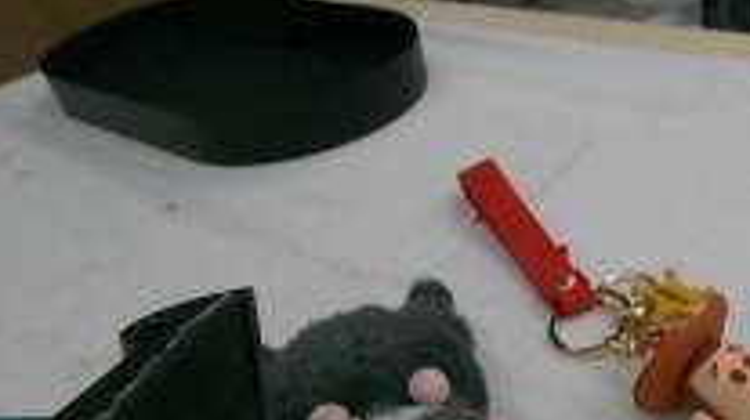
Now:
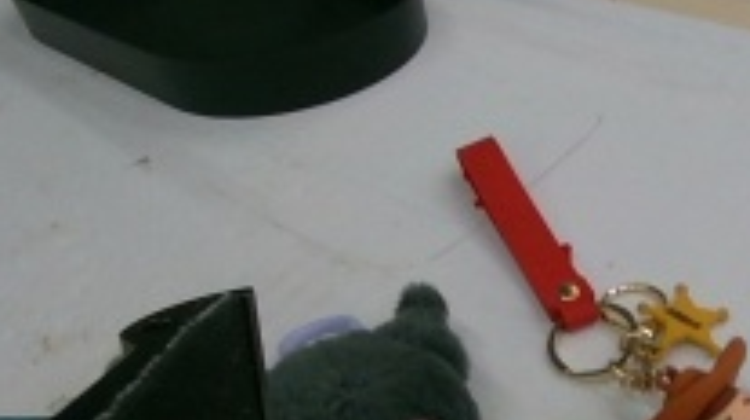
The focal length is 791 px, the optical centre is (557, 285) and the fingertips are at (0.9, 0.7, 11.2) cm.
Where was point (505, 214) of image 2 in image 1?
[505, 222]
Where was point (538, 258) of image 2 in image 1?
[536, 257]
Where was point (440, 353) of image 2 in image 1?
[447, 324]
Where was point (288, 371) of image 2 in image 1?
[307, 335]
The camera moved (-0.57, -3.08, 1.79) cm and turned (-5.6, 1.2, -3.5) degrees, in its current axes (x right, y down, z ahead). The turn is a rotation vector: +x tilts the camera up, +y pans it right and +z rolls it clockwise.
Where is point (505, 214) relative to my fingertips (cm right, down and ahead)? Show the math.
Same point in image 1: (505, 222)
Lens distortion: small
Without the rotation = (505, 222) rotated by (5.6, -1.2, 3.5) degrees = (494, 140)
Shift in y = 140 − 214 = -74 px
Pixels from centre = 140 − 285 = -145 px
Depth = (focal length × move down − pixels from centre × move ahead) / shift = (791 × (-3.08) − (-145) × 1.79) / (-74) = (-2436.28 − (-259.55)) / (-74) = -2176.73 / (-74) = 29.4 cm
Right of the camera = (x − centre x) × depth / focal length = (505 − 557) × 29.4 / 791 = -1.9 cm
Down from the camera = (y − centre y) × depth / focal length = (214 − 285) × 29.4 / 791 = -2.6 cm
From the fingertips = (right, down, depth) − fingertips = (-1.9, -2.6, 29.4) − (0.9, 0.7, 11.2) = (-2.8, -3.3, 18.2) cm
Between the fingers? no
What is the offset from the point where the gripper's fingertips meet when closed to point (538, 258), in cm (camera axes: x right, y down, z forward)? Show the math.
Same point in image 1: (536, 257)
Lens distortion: small
Without the rotation = (536, 257) rotated by (5.6, -1.2, 3.5) degrees = (523, 177)
Shift in y = 177 − 258 = -81 px
Pixels from centre = 177 − 285 = -108 px
Depth = (focal length × move down − pixels from centre × move ahead) / shift = (791 × (-3.08) − (-108) × 1.79) / (-81) = (-2436.28 − (-193.32)) / (-81) = -2242.96 / (-81) = 27.7 cm
Right of the camera = (x − centre x) × depth / focal length = (538 − 557) × 27.7 / 791 = -0.7 cm
Down from the camera = (y − centre y) × depth / focal length = (258 − 285) × 27.7 / 791 = -0.9 cm
From the fingertips = (right, down, depth) − fingertips = (-0.7, -0.9, 27.7) − (0.9, 0.7, 11.2) = (-1.6, -1.6, 16.5) cm
Between the fingers? no
